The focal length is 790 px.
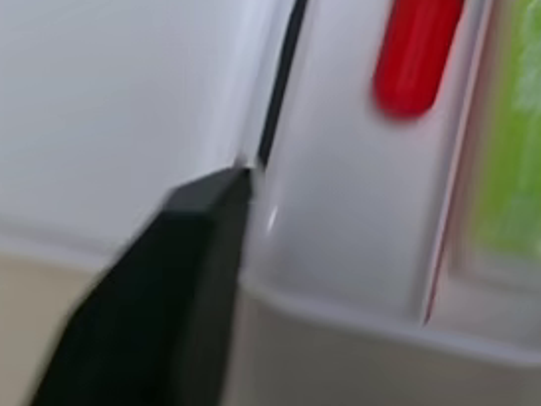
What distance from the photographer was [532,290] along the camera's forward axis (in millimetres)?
176

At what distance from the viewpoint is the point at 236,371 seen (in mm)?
194

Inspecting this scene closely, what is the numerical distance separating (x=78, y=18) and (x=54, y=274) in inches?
2.91

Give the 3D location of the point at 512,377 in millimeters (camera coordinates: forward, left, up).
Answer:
(175, -55, -40)

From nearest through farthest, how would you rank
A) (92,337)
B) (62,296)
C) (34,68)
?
1. (92,337)
2. (34,68)
3. (62,296)

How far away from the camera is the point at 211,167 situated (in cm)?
19.1

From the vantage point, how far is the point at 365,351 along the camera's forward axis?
18.6 cm

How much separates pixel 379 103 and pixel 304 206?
0.031 metres

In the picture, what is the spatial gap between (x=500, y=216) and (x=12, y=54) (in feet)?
0.352

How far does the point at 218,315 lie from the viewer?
100mm

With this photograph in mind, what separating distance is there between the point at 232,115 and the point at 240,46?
18 millimetres

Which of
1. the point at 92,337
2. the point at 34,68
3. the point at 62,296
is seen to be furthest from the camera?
the point at 62,296

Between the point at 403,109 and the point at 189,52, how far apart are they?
0.052 m

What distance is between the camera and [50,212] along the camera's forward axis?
164mm

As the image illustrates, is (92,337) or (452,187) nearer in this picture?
(92,337)

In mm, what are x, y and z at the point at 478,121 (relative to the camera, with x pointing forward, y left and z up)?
(181, -49, 19)

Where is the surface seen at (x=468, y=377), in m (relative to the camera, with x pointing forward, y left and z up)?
(0.178, -0.046, -0.040)

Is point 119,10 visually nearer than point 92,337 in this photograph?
No

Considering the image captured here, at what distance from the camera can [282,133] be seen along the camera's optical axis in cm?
19.9

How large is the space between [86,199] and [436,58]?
3.41 inches

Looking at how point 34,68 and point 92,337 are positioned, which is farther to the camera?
point 34,68

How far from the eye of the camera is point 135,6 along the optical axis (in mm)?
174

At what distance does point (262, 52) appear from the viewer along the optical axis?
0.198m
